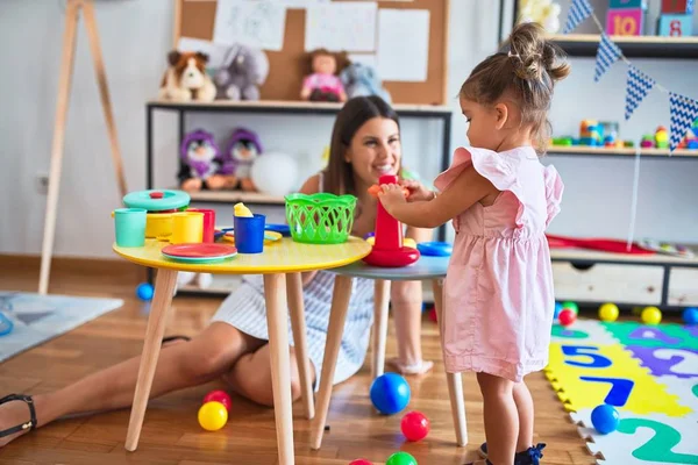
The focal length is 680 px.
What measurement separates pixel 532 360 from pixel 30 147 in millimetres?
2679

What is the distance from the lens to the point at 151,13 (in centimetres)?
295

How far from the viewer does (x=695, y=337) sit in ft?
7.70

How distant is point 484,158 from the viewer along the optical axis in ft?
3.74

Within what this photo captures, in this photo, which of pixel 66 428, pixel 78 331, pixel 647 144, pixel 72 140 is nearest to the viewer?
pixel 66 428

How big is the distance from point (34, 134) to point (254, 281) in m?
1.86

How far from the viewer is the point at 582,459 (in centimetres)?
141

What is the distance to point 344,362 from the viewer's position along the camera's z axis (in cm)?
180

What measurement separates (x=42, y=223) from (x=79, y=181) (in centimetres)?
27

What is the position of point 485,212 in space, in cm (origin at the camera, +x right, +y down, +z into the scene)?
(24, -4, 120)

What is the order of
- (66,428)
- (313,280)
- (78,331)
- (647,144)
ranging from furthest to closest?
(647,144), (78,331), (313,280), (66,428)

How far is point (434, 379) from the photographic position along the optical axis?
6.15ft

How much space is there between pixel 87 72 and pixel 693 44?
2.47 m

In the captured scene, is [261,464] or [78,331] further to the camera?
[78,331]

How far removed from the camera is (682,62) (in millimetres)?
2789

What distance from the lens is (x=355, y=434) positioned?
1.52 m

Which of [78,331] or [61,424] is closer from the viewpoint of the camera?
[61,424]

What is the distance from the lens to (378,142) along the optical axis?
1.68 metres

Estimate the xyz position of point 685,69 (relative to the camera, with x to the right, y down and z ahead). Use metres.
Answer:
(1.38, -0.67, 2.79)

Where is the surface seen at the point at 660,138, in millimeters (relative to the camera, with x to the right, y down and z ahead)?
(1189, -358, 2607)

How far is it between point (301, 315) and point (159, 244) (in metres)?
0.38

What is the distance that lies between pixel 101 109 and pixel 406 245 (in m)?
2.11

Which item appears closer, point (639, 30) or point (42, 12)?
point (639, 30)
